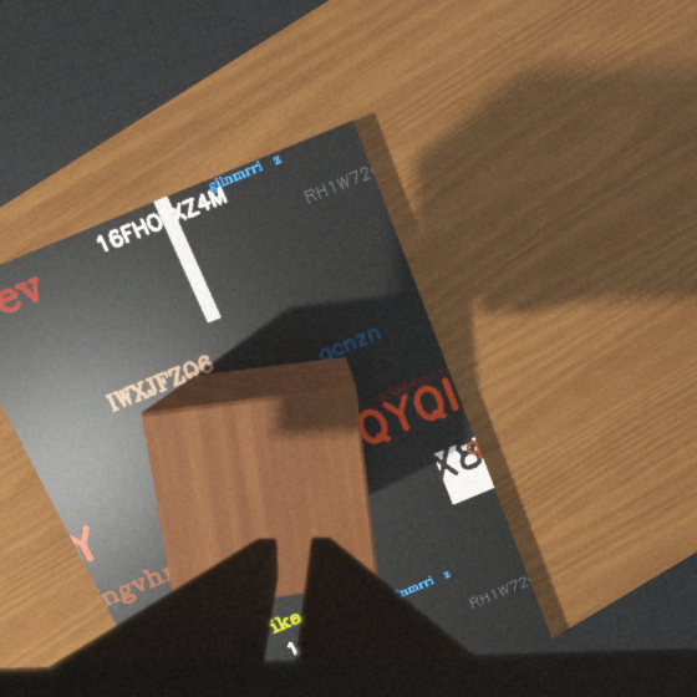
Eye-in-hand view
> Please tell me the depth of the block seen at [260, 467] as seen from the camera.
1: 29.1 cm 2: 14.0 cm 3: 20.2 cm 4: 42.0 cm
2
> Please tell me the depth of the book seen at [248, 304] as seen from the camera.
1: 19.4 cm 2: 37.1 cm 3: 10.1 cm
1
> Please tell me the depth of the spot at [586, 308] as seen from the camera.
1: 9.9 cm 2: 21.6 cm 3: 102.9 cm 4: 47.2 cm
2
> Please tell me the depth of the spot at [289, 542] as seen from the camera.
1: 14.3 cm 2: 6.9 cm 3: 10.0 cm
1
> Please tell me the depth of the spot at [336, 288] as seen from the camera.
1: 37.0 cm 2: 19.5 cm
2
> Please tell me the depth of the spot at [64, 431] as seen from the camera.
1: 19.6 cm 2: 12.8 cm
1
